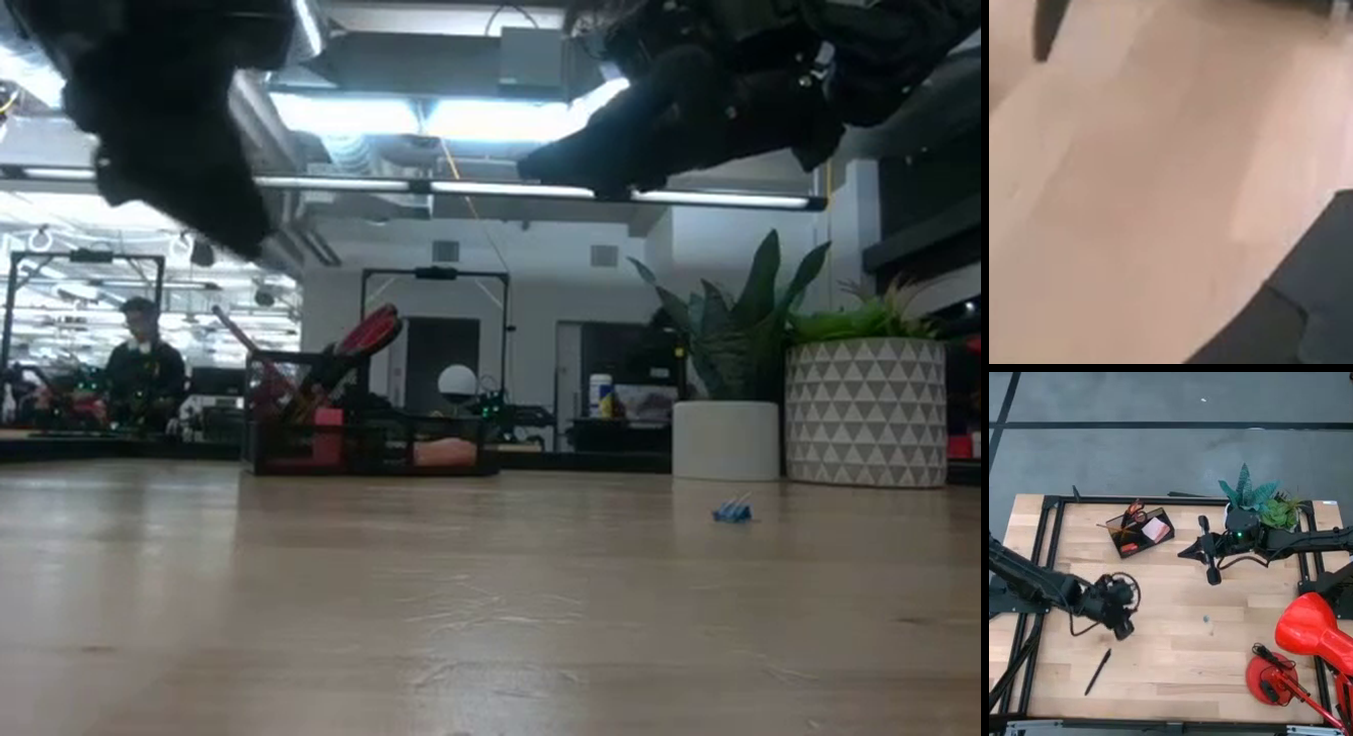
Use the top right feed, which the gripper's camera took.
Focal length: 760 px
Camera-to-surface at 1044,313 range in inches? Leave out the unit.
13.5
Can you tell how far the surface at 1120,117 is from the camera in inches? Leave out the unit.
17.2
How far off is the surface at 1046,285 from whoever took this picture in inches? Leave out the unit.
13.9
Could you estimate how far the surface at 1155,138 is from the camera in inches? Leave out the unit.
16.8
